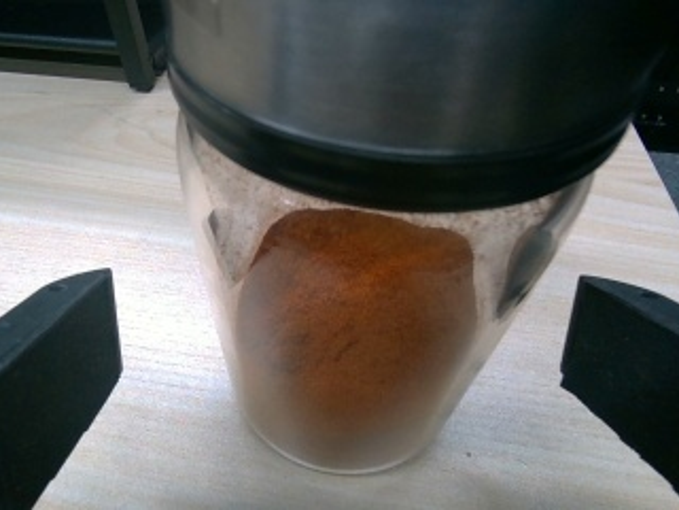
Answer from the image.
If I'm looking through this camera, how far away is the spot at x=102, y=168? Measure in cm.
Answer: 26.7
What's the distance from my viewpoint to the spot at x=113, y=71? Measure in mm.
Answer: 354
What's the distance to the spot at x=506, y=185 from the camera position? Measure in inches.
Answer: 2.6
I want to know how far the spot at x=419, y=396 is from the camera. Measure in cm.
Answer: 11.2
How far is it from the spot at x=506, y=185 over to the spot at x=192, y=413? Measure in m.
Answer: 0.146
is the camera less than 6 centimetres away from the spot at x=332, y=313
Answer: No
